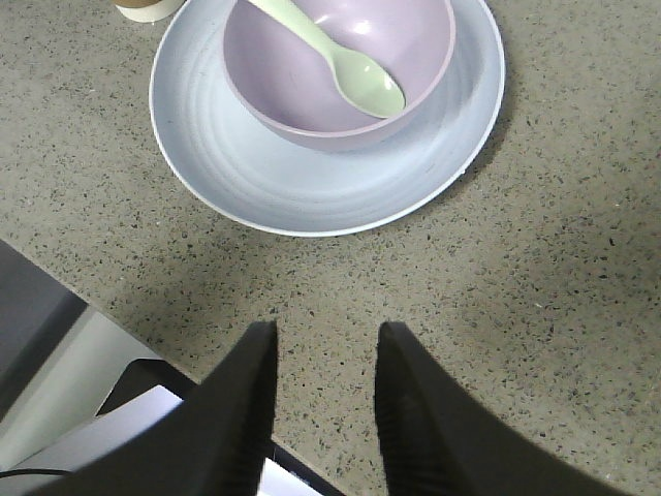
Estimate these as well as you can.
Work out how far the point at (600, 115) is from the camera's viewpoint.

30.8 cm

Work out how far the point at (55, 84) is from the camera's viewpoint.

37.1 cm

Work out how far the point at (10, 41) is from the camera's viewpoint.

39.2 cm

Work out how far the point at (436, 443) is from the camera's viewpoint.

7.1 cm

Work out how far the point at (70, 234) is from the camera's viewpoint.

32.6 cm

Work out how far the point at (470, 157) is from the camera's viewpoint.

27.5 cm

